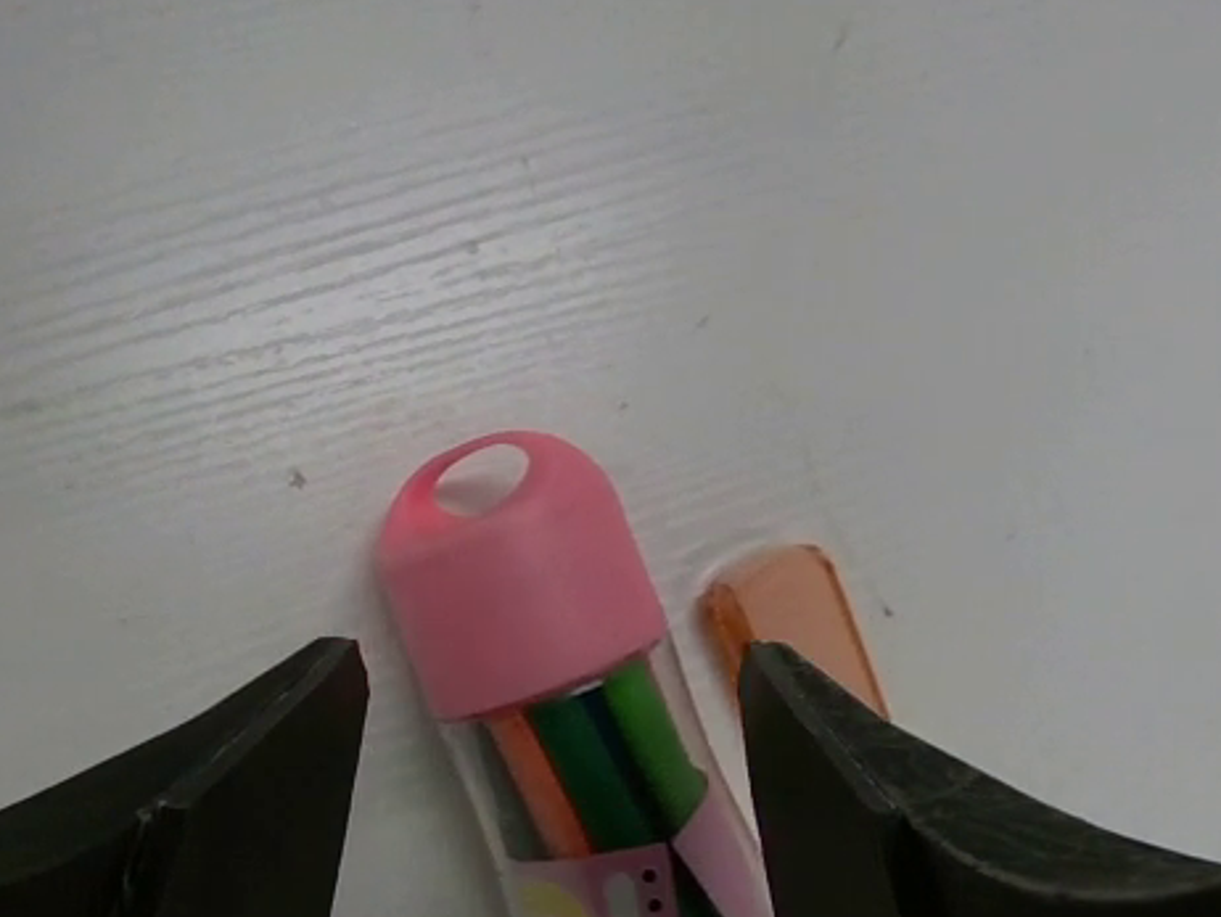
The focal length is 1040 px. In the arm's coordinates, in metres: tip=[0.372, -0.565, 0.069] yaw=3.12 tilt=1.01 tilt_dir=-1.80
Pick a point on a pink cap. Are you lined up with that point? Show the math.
Pink cap: at (524, 598)
Spot straight below the gripper: (531, 659)
Gap right in the image ~ -0.001 m
Gap up in the image ~ 0.009 m
Image right, in the arm's axes = (cos(yaw), sin(yaw)) = (cos(3.12), sin(3.12)) = (-1.000, 0.022)
Image up, in the arm's axes = (-sin(yaw), cos(yaw)) = (-0.022, -1.000)
Move = gap right * image right + gap up * image up = -0.001 * (-1.000, 0.022) + 0.009 * (-0.022, -1.000) = (0.001, -0.009) m
Target = tip + move = (0.372, -0.565) + (0.001, -0.009) = (0.373, -0.574) m
Length of the move = sqrt(0.001**2 + (-0.009)**2) = 0.009 m
Lined up (within 0.02 m)? 0.009 < 0.02, so yes
